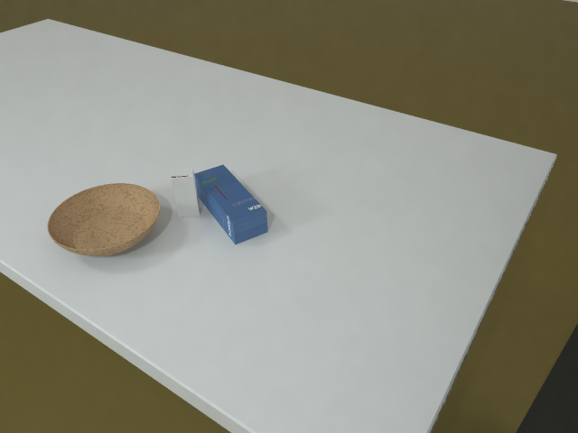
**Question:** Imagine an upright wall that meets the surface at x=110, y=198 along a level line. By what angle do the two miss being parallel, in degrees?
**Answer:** 42 deg

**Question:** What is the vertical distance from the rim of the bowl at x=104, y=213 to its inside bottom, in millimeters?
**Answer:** 27 mm

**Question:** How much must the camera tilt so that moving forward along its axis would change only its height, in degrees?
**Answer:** 51 deg

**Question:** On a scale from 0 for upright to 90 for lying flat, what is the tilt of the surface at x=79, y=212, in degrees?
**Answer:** 43 deg

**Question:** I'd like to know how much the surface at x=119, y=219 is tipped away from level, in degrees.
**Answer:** 0 deg

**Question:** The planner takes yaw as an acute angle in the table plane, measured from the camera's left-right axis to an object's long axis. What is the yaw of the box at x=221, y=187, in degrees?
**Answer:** 59 deg

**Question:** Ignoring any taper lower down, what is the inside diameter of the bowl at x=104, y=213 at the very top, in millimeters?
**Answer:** 128 mm

